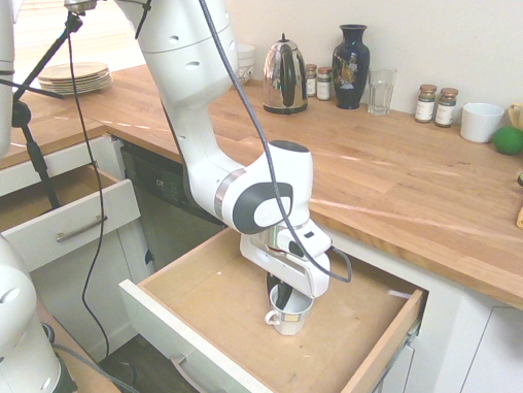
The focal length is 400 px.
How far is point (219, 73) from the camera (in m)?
0.464
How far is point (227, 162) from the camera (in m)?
0.653
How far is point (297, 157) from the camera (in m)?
0.631
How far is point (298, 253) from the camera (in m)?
0.668
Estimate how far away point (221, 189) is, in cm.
60.4
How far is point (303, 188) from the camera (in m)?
0.655
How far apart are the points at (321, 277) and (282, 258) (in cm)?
8.5
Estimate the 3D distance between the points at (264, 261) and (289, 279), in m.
0.067
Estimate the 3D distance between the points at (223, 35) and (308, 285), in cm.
42.3
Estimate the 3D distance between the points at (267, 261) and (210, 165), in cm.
22.0
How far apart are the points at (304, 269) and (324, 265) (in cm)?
3.7
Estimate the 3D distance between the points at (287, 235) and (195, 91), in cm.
29.6
